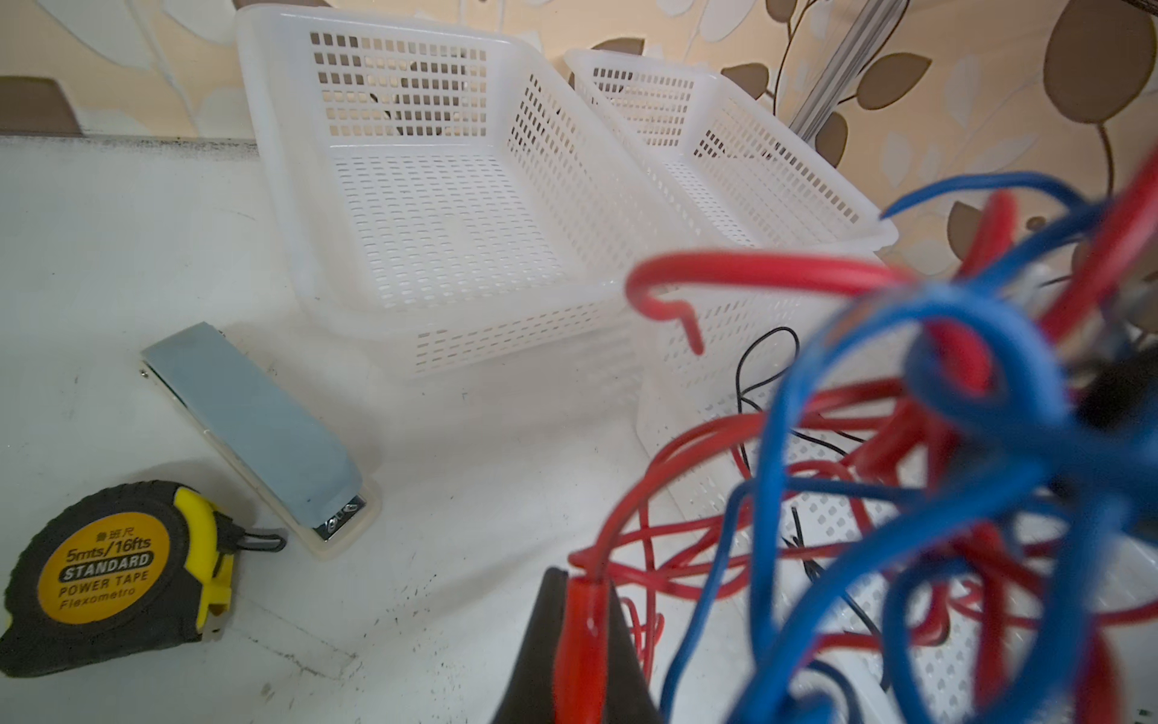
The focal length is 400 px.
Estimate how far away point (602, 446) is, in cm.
31.1
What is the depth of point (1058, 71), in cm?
48.7
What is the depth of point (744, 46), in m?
0.58
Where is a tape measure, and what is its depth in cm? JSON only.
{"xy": [118, 584], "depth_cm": 17.3}
